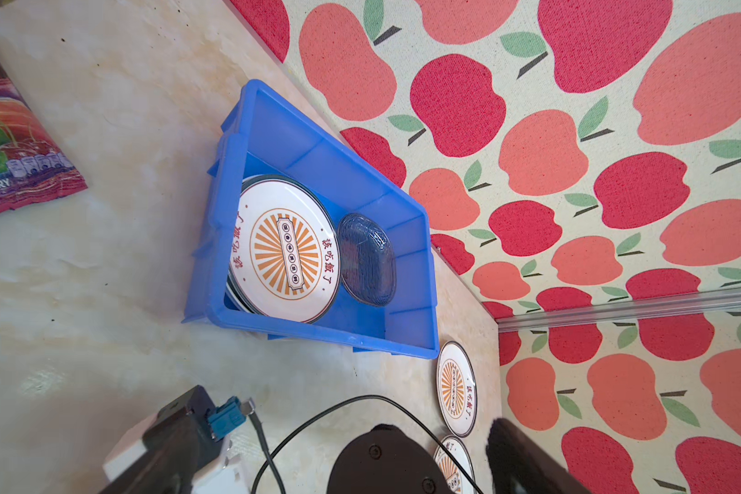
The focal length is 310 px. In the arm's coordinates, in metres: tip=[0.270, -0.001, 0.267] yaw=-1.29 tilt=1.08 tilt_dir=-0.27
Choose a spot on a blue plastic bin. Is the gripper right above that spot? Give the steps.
Blue plastic bin: at (273, 141)
Spot straight below the gripper: (128, 408)
Offset right in the image ≈ 0.084 m
Offset up in the image ≈ 0.290 m
Image right, in the arm's axes = (cos(yaw), sin(yaw)) = (cos(-1.29), sin(-1.29)) = (0.277, -0.961)
Image up, in the arm's axes = (-sin(yaw), cos(yaw)) = (0.961, 0.277)
Move = offset right * image right + offset up * image up = 0.084 * (0.277, -0.961) + 0.290 * (0.961, 0.277) = (0.302, 0.000) m
Target = tip + move = (0.270, -0.001) + (0.302, 0.000) = (0.572, -0.001) m
Length of the move = sqrt(0.302^2 + 0.000^2) = 0.302 m
Lined up (within 0.02 m)? 0.302 >= 0.02, so no
